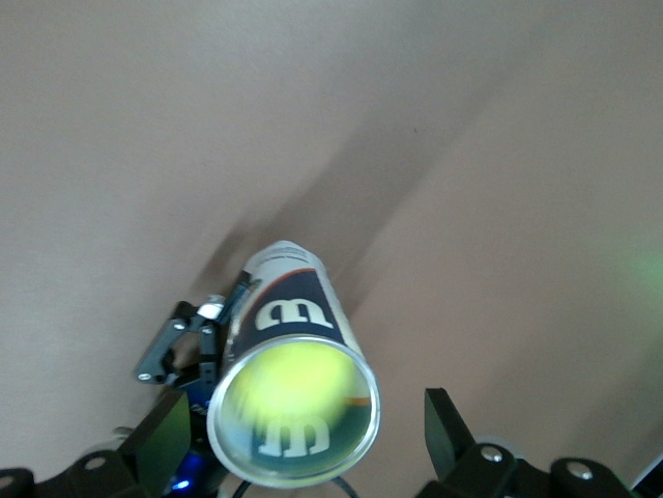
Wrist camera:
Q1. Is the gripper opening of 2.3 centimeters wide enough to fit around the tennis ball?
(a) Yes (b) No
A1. b

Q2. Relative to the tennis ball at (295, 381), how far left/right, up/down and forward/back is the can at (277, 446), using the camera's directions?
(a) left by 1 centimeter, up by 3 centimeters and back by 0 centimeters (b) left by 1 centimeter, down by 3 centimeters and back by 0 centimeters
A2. b

